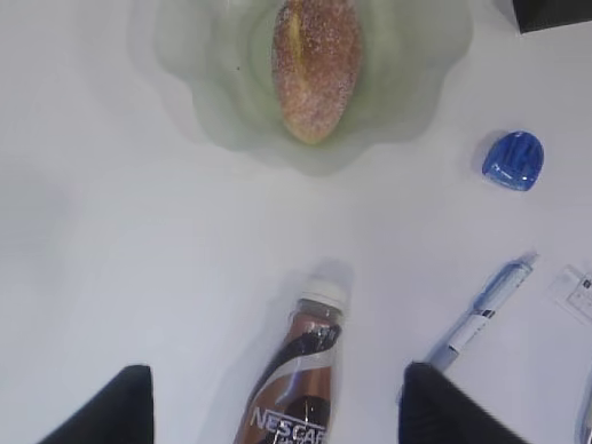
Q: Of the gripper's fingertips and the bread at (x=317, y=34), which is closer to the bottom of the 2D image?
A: The gripper's fingertips.
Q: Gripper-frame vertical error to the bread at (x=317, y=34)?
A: 3.0 inches up.
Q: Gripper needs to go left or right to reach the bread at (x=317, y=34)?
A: right
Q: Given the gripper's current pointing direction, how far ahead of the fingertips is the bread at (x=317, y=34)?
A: 11.9 inches forward.
